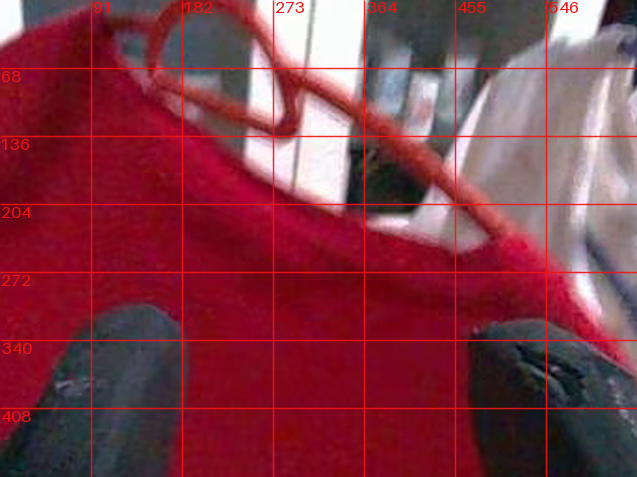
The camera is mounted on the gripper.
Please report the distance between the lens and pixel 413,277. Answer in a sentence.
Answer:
The distance from the camera to pixel 413,277 is 8.2 in.
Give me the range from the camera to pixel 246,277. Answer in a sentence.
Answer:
In camera coordinates, pixel 246,277 has a depth of 9.8 in.
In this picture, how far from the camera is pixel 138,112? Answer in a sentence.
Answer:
The distance from the camera to pixel 138,112 is 10.7 in.
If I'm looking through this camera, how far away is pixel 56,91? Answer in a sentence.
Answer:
Pixel 56,91 has a depth from the camera of 11.6 in.
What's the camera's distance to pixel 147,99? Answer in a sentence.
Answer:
The distance between the camera and pixel 147,99 comes out to 10.6 in.
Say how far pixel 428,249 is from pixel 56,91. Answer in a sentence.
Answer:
The direct distance between pixel 428,249 and pixel 56,91 works out to 6.8 in.
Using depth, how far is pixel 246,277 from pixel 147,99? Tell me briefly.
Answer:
Straight-line distance, pixel 246,277 to pixel 147,99: 3.0 in.
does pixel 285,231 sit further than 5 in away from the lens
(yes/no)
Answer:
yes
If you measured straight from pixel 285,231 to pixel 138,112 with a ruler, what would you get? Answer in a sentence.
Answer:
The distance of pixel 285,231 from pixel 138,112 is about 3.1 in.
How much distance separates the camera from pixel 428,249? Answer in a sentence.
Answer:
Seen from the camera, pixel 428,249 lies at a depth of 8.1 in.
